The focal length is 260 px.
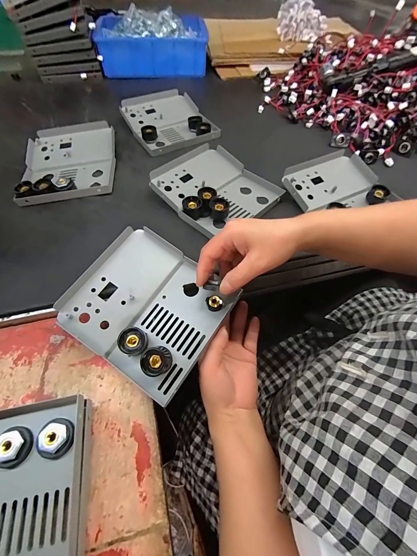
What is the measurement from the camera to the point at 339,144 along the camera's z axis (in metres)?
0.54

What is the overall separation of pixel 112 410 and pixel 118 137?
0.51 metres

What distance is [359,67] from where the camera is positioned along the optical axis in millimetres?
604

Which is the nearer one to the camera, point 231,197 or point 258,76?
point 231,197

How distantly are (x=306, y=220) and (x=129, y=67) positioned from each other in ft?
2.51

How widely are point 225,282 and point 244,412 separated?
14.4 cm

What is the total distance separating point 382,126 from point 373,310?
39.8cm

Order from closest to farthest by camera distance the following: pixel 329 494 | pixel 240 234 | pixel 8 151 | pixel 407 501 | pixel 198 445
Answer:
pixel 407 501
pixel 329 494
pixel 240 234
pixel 198 445
pixel 8 151

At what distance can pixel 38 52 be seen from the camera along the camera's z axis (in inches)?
26.78

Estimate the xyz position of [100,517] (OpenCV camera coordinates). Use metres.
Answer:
(-0.093, 0.208, 0.229)

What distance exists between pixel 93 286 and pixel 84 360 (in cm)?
8.7

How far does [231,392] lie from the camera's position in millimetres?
292

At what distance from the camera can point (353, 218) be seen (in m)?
0.27

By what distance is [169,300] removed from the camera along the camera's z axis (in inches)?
13.10

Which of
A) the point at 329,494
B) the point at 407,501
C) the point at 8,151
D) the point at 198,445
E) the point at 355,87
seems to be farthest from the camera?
the point at 355,87

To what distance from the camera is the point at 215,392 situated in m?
0.29

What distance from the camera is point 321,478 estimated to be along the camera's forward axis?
0.18 metres

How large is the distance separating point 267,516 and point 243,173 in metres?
0.46

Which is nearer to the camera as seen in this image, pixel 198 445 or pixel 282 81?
pixel 198 445

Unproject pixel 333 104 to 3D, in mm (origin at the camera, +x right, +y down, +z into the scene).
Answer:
(276, -382, 584)

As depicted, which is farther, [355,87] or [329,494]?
[355,87]

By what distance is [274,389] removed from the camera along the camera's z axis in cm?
40.2

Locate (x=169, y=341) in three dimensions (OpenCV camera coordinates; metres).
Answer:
(-0.046, 0.075, 0.311)
